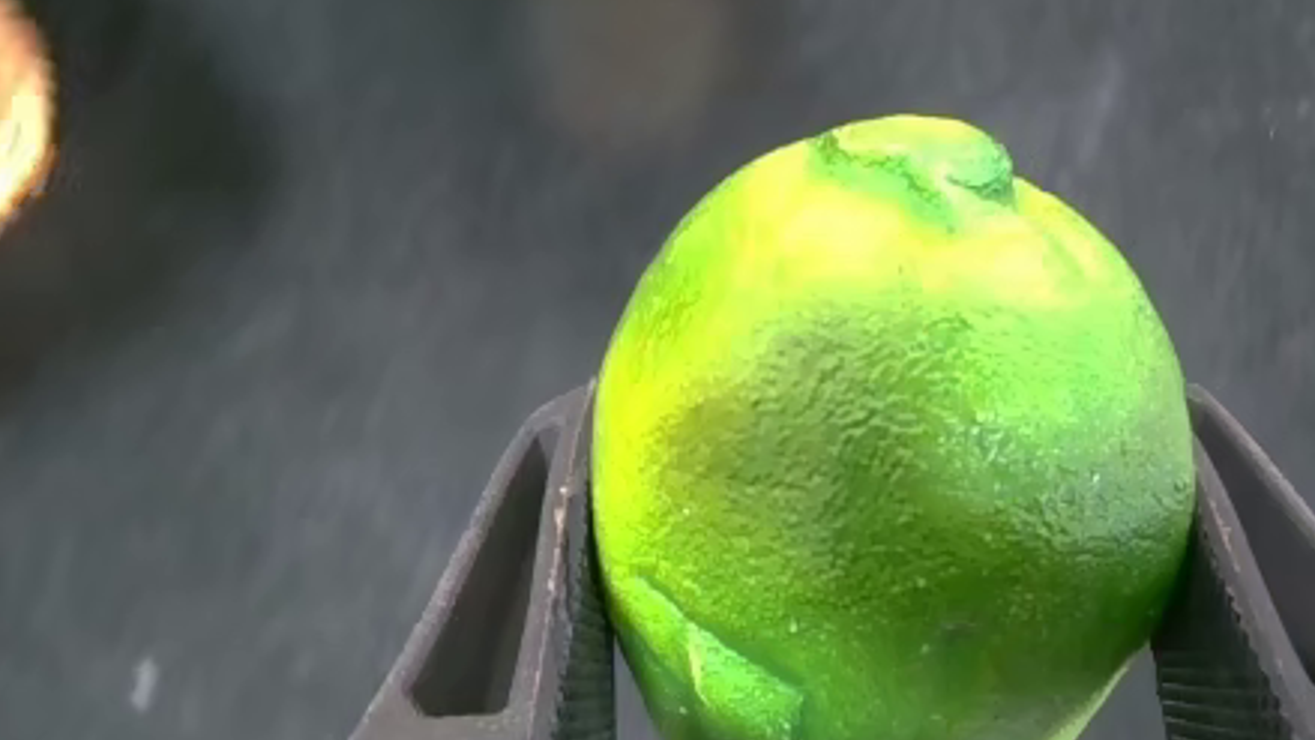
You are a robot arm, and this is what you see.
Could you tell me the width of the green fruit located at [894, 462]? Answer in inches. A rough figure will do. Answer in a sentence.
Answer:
The green fruit located at [894, 462] is approximately 2 inches in width.
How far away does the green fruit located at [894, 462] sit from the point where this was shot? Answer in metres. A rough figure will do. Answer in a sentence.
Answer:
In camera coordinates, the green fruit located at [894, 462] has a depth of 0.07 metres.
